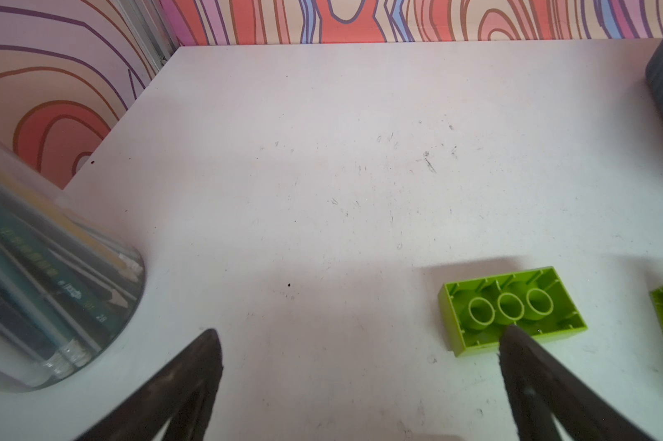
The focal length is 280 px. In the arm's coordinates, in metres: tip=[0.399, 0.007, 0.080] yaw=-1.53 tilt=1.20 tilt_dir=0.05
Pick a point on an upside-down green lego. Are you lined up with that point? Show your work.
Upside-down green lego: pixel (512, 310)
Spot straight below the gripper: (357, 386)
Error right in the image ≈ 0.084 m
Error up in the image ≈ 0.029 m
Image right, in the arm's axes = (cos(yaw), sin(yaw)) = (cos(-1.53), sin(-1.53)) = (0.041, -0.999)
Image up, in the arm's axes = (-sin(yaw), cos(yaw)) = (0.999, 0.041)
Move = error right · image right + error up · image up = 0.084 · (0.041, -0.999) + 0.029 · (0.999, 0.041) = (0.032, -0.083) m
Target = tip + move = (0.399, 0.007) + (0.032, -0.083) = (0.431, -0.076) m
Distance to move = √(0.032² + (-0.083)²) = 0.089 m
Lined up (within 0.02 m)? 0.089 ≥ 0.02, so no
